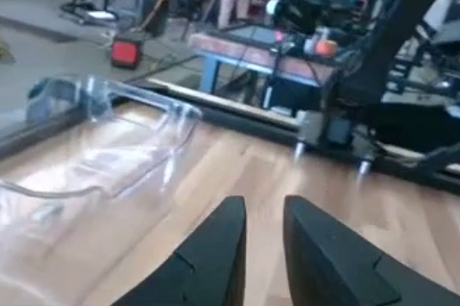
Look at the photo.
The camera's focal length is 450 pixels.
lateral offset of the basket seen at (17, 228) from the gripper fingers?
0.195 m left
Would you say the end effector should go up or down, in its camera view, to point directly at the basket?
down
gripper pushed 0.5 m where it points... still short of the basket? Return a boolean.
false
